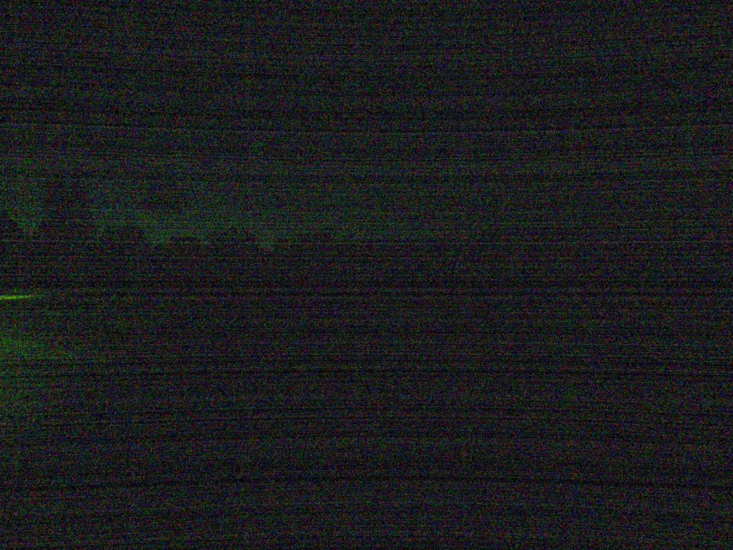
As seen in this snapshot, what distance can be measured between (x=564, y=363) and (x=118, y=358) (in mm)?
9270

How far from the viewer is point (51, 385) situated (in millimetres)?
7333

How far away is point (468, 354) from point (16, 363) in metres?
9.57

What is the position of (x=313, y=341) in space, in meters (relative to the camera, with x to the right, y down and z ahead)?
(-1.49, 1.82, 12.82)

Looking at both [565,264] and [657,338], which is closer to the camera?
[657,338]

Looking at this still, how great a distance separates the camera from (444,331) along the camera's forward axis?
1440cm

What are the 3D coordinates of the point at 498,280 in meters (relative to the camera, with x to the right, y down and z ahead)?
(17.55, 0.71, 59.00)

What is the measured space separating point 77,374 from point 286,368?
3758 millimetres

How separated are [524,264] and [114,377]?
204 ft

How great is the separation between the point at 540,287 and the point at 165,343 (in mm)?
46770

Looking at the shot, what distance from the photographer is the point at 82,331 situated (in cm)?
1634

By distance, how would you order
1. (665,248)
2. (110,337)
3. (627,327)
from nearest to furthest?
(110,337) < (627,327) < (665,248)

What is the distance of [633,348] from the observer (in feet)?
36.0

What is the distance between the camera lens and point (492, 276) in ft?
198

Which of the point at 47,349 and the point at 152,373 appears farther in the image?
the point at 47,349

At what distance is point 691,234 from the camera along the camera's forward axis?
75666mm

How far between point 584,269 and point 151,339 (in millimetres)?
48919

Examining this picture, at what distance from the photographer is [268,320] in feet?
69.9

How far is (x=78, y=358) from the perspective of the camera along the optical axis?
1016 centimetres

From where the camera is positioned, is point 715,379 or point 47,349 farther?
point 47,349

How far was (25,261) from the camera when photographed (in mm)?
81090

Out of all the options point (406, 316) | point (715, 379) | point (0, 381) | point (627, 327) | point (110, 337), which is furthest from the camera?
point (406, 316)

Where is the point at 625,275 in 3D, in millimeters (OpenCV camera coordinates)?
(27613, 1, 46636)
